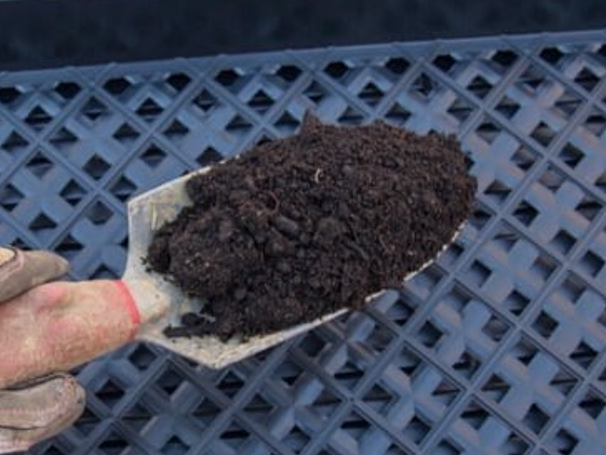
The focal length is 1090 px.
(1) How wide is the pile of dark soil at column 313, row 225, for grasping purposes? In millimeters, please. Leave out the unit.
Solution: 82
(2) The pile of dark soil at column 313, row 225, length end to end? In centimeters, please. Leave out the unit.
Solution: 15.0
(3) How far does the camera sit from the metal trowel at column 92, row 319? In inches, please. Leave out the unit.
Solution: 19.2
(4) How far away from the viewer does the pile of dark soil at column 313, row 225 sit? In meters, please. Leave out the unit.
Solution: 0.504
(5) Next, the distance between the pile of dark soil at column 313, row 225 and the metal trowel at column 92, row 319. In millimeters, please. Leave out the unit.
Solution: 111
